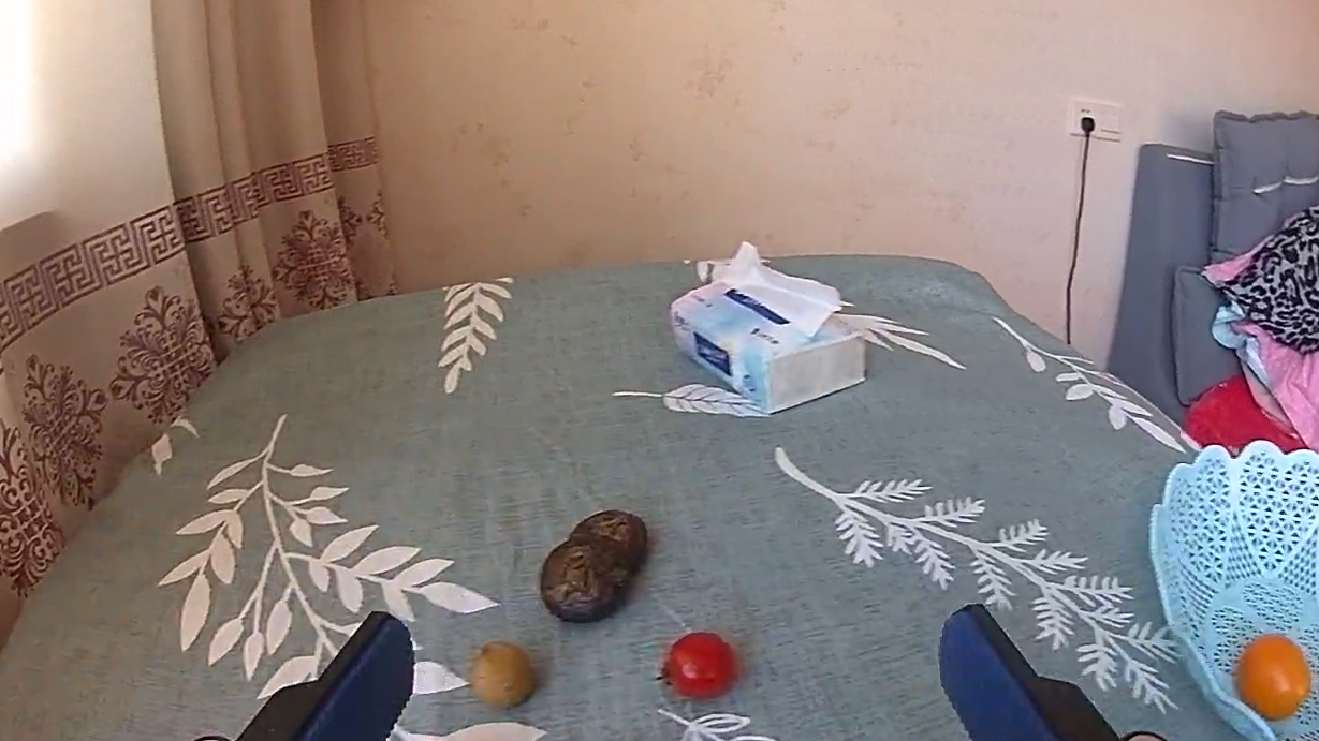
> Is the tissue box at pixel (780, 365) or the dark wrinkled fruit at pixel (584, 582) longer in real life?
the tissue box
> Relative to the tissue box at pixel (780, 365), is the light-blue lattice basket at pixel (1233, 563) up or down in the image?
down
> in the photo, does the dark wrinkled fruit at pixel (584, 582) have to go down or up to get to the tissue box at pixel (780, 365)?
up
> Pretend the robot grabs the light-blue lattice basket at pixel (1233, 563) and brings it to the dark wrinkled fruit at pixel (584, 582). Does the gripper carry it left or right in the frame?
left
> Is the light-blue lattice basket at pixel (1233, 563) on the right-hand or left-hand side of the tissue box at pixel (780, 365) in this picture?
right
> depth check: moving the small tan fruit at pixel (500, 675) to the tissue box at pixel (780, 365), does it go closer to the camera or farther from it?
farther
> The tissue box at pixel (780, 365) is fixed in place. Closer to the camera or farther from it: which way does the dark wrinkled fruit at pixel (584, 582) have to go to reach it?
farther
